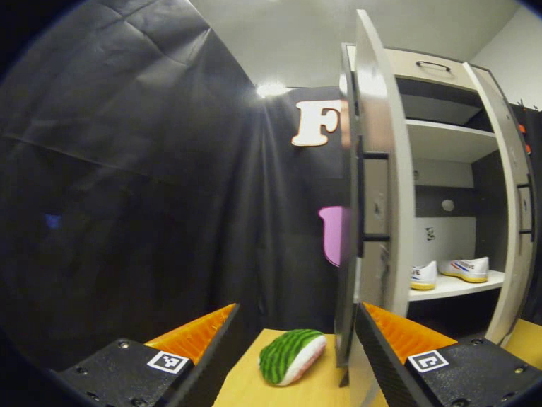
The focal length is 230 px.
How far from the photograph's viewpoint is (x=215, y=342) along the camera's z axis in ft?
0.299

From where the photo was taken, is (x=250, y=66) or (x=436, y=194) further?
(x=250, y=66)

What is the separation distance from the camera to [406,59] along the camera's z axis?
1.412ft

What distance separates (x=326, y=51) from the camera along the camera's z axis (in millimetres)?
815

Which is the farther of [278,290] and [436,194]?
[278,290]

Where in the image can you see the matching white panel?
[374, 196]

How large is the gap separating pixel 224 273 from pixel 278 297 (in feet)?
1.027

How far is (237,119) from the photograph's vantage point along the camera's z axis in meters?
0.906

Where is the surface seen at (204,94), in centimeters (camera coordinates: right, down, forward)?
(-23.1, -40.5, 64.5)

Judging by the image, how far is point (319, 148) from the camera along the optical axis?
1.009 meters

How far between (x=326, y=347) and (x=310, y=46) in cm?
138.1

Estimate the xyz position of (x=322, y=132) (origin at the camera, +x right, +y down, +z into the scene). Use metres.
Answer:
(0.240, -0.390, 1.011)

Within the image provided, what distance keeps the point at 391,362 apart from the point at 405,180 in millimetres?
167

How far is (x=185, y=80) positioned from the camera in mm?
534

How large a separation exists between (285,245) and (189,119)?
705mm

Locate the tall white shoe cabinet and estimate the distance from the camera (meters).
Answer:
(448, 160), 0.566 meters

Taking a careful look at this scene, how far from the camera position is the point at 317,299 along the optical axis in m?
0.914

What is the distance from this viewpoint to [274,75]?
1.043m

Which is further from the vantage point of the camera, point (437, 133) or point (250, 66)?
point (250, 66)
